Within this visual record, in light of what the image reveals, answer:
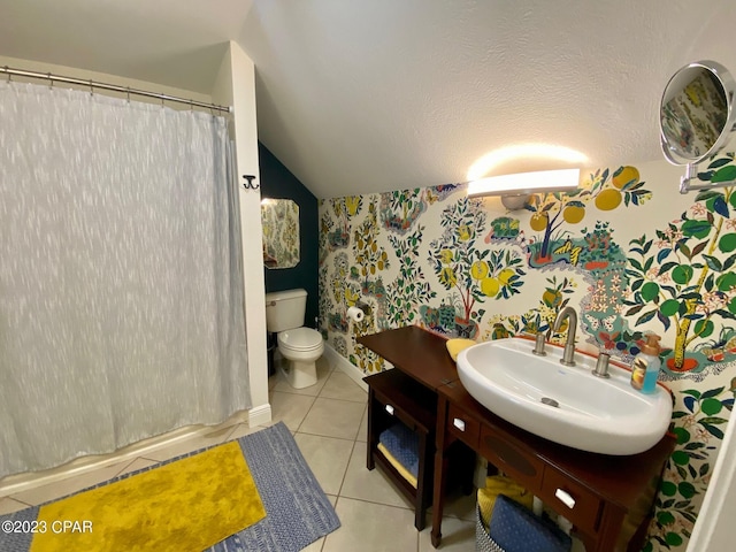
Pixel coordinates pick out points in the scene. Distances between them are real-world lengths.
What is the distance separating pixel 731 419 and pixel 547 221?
90cm

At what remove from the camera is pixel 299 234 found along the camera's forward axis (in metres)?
2.71

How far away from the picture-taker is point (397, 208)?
186 cm

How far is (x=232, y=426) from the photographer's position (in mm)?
1908

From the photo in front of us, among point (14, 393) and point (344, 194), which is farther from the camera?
point (344, 194)

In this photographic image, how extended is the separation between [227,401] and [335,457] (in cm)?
76

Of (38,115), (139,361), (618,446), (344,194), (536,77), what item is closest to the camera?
(618,446)

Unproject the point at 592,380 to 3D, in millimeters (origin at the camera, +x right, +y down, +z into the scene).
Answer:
(746, 345, 961)

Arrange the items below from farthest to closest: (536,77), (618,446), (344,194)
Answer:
(344,194) → (536,77) → (618,446)

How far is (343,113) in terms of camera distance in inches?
59.0

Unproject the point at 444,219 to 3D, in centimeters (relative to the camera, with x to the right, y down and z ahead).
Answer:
(42, -31, 158)

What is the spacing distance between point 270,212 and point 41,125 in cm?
137

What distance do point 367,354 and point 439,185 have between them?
137 centimetres

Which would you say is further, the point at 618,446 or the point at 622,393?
the point at 622,393

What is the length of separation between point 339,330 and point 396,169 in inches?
60.7

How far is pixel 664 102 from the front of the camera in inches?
24.1

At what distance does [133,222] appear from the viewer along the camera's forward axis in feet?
4.76

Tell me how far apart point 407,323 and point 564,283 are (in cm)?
95

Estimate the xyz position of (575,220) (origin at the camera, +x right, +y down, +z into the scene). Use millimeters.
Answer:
(777, -209, 1085)

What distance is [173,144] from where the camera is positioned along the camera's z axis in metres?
1.49

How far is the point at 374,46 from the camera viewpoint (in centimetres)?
109

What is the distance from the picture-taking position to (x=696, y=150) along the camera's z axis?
58 cm
